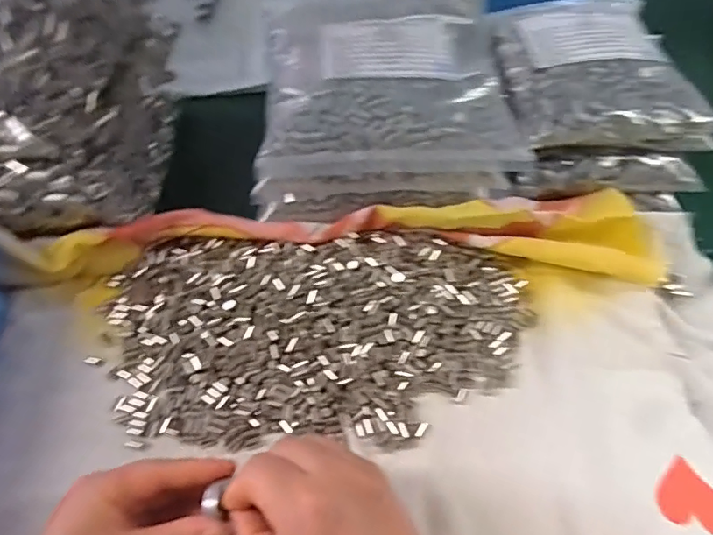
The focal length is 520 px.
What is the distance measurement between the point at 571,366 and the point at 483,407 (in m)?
0.067

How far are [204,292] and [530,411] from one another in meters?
0.243

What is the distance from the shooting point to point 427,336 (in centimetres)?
37.7

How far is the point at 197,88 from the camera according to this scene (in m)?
0.543

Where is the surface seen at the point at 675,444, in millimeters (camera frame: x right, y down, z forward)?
(201, 113, 339)

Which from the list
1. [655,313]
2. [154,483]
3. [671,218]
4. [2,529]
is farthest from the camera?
[671,218]

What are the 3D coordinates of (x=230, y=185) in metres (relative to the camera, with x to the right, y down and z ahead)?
(-0.139, -0.089, 0.570)

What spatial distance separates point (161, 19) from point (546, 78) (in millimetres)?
314

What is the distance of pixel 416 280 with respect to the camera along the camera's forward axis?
401mm

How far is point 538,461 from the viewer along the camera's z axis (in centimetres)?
33.0

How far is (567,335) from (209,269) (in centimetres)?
26.5

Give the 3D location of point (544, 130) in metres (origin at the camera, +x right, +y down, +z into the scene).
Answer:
(0.133, -0.097, 0.393)

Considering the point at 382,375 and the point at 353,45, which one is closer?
the point at 382,375

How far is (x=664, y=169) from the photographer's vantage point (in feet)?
1.399

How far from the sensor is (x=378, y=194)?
1.350ft

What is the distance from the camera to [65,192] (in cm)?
34.5

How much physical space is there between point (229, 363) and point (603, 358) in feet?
0.845

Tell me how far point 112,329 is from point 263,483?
217 millimetres

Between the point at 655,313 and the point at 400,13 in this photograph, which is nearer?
the point at 655,313

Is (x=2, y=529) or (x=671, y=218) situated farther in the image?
(x=671, y=218)

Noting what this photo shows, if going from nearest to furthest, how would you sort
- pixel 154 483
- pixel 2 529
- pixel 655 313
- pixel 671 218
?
1. pixel 154 483
2. pixel 2 529
3. pixel 655 313
4. pixel 671 218

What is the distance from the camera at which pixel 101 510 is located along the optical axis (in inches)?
9.48

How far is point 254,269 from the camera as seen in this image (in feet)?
1.263
